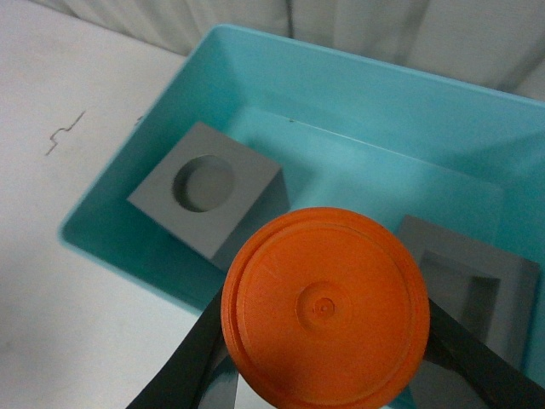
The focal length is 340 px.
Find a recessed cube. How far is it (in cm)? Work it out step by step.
Location: (215, 189)
Edges: (181, 238), (250, 148)
Span in pixels = √((250 − 181)² + (238 − 148)²) = 113 px
True span ≈ 9.0 cm
Depth = focal length × true span / span in pixels = 340 × 9.0 / 113 = 27.1 cm
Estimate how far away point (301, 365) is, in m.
0.070
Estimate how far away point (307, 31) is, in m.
0.318
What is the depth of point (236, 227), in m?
0.250
